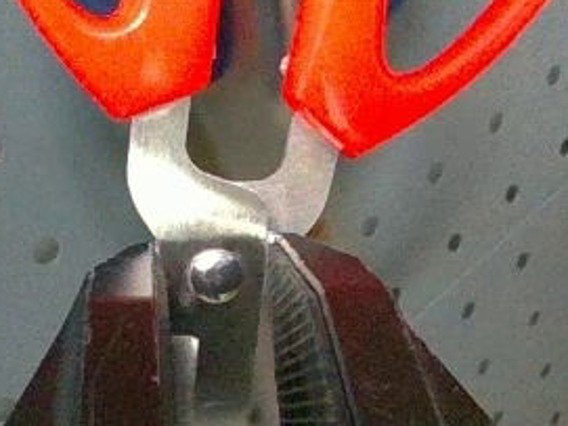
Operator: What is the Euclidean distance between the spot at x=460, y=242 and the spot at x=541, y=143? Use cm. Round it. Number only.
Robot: 4
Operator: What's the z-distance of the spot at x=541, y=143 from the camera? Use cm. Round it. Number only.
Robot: 25
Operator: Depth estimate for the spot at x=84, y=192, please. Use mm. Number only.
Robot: 152
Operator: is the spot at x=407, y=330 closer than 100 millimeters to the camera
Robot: yes
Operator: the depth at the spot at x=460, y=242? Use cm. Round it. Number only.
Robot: 24
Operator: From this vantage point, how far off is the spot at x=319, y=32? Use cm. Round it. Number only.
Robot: 9
